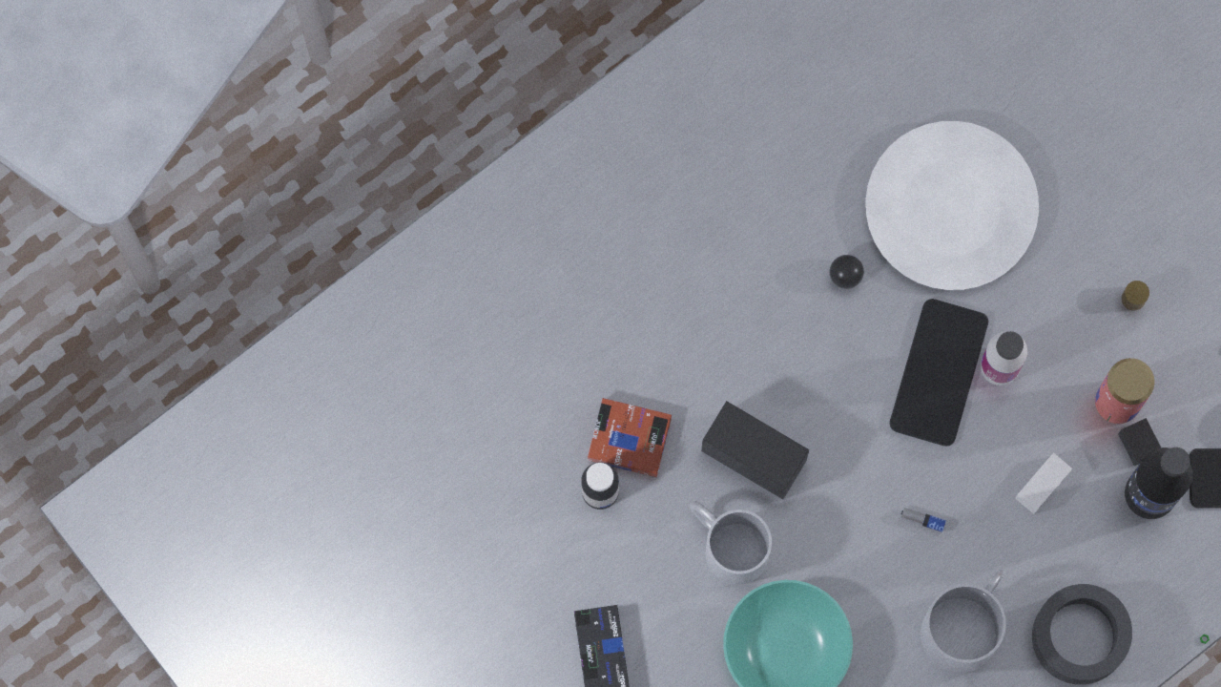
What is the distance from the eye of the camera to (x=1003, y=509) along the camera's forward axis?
4.953 metres

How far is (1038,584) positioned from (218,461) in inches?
37.19

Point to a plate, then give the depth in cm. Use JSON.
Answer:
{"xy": [952, 205], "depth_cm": 501.6}

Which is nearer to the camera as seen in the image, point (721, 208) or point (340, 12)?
point (721, 208)

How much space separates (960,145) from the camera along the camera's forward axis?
16.477 feet

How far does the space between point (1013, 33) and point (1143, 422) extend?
0.485m

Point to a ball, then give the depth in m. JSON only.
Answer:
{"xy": [846, 271], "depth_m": 4.965}

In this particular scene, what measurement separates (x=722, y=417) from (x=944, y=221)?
1.191 feet

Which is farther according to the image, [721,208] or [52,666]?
[52,666]

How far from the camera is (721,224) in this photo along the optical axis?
501.6cm

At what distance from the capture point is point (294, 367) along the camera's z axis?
16.358ft

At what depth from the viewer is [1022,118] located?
16.532 ft

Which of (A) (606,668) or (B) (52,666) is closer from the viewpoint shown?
(A) (606,668)

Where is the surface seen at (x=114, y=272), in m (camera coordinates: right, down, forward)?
(-0.651, -0.093, 5.710)

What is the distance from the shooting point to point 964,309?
4.988m

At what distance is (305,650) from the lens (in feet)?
16.157

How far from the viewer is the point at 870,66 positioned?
16.572 ft

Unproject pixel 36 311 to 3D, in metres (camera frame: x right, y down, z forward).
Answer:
(-0.753, -0.042, 5.701)

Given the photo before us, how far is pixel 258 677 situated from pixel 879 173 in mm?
916
